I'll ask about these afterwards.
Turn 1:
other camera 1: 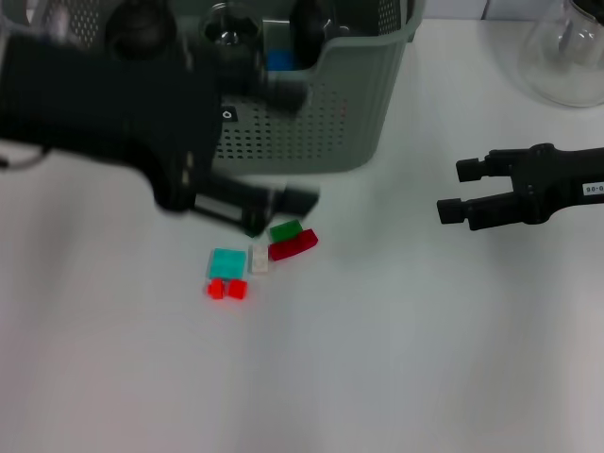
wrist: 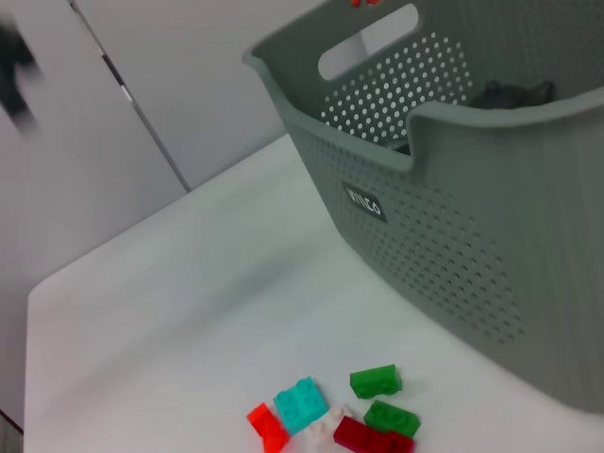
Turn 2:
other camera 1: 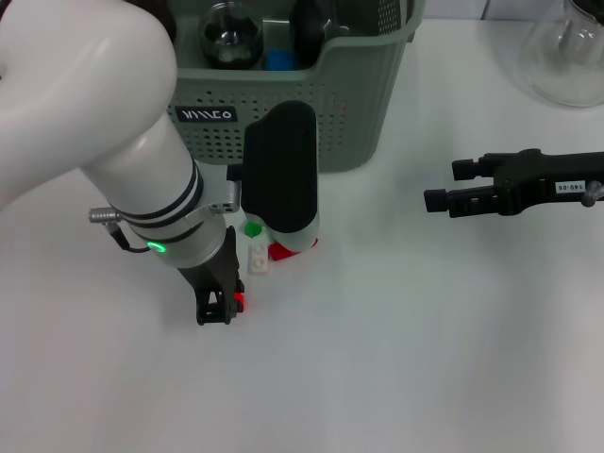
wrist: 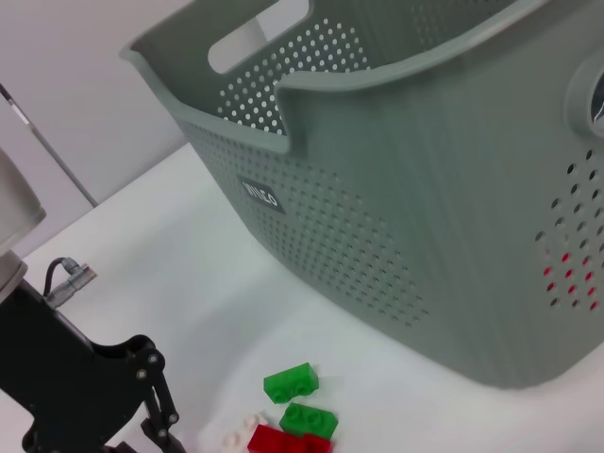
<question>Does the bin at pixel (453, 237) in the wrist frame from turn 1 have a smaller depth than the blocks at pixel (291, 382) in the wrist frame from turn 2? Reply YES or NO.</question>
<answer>YES.</answer>
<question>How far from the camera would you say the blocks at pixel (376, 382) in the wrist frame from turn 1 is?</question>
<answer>Approximately 15 in.</answer>
